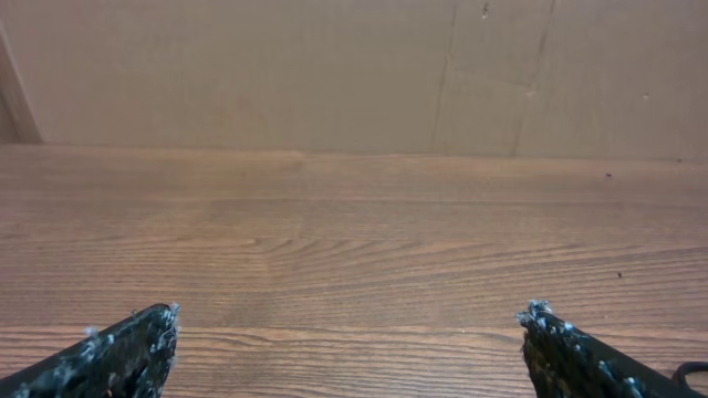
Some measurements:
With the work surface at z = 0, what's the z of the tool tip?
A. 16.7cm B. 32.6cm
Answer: A
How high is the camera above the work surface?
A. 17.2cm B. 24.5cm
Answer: B
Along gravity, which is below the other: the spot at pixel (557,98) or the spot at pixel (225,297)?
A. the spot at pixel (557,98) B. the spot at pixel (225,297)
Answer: B
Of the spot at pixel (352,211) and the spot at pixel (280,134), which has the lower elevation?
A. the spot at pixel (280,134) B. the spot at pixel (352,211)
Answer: B
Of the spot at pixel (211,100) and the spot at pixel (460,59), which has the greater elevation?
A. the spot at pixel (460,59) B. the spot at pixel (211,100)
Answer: A
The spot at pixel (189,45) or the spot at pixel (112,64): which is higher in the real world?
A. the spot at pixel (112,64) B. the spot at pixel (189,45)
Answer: B
